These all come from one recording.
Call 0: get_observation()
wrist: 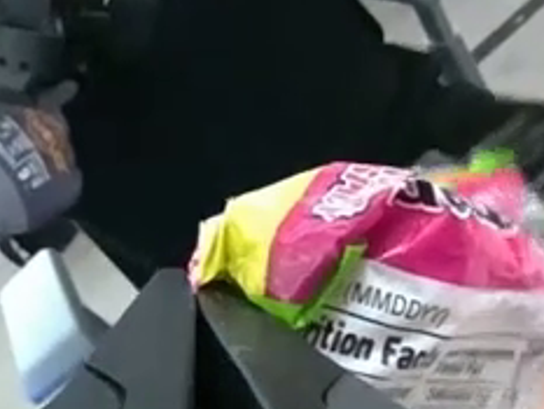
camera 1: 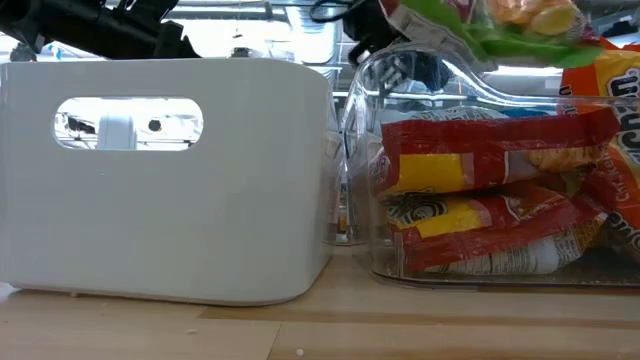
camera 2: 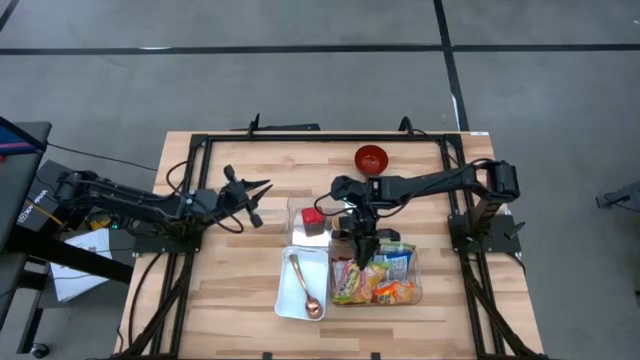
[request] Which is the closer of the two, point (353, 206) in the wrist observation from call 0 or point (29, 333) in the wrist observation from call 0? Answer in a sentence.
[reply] The nearer one is point (353, 206) in the wrist observation from call 0.
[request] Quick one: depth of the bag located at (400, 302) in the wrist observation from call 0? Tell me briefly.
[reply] Approximately 105 millimeters.
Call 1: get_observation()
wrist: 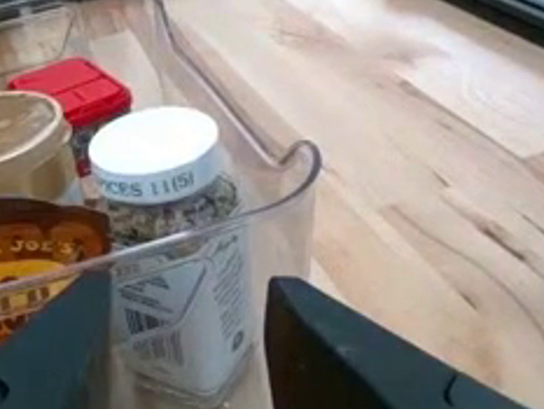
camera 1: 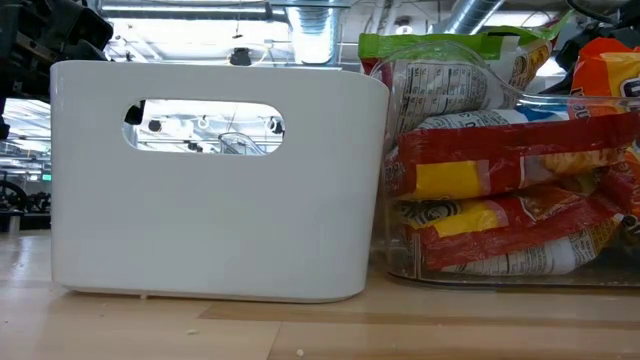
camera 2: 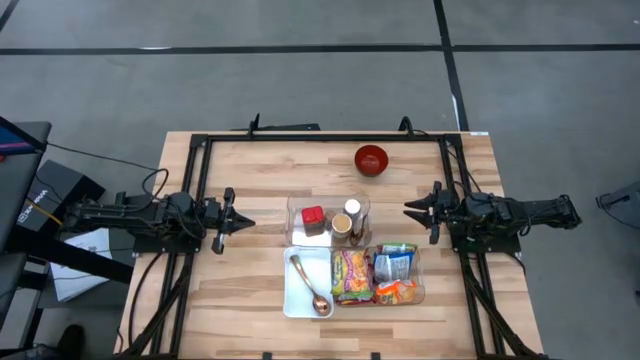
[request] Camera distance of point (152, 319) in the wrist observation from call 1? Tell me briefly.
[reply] About 243 millimeters.
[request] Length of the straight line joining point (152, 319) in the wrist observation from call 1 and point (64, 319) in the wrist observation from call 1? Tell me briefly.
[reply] Best guess: 160 millimeters.
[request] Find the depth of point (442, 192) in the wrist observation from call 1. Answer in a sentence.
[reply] The camera is 417 millimeters from point (442, 192) in the wrist observation from call 1.
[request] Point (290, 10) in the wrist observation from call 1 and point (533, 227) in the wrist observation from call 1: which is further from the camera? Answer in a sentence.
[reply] Point (290, 10) in the wrist observation from call 1 is the more distant one.
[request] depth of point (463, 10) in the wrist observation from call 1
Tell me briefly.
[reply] Somewhere near 611 millimeters.
